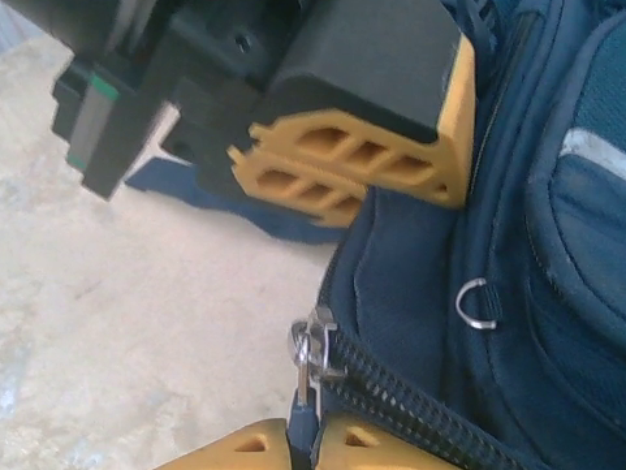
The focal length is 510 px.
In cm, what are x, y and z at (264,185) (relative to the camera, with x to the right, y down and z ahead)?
(-1.2, -1.2, 12.7)

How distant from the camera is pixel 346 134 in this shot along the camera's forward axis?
0.11m

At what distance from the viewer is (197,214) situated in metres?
0.26

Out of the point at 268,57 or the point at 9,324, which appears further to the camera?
the point at 9,324

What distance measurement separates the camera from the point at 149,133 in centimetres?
11.4

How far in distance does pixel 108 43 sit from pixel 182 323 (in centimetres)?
13.4

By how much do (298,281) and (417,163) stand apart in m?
0.11

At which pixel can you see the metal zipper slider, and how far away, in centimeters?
[310, 344], 9.7 centimeters

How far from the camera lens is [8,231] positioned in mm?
275

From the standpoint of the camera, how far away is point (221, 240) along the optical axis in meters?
0.24

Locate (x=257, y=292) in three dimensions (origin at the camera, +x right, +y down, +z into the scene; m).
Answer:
(-0.024, 0.024, 0.217)

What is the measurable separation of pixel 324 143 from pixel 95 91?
0.05m

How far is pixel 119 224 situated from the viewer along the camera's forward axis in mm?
263

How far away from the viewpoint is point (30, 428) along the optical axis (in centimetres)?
18.9

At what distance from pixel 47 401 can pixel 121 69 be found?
0.15 metres

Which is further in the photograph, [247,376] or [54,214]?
[54,214]

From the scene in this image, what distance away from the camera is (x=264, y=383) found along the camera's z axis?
0.19 m

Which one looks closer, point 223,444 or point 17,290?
point 223,444
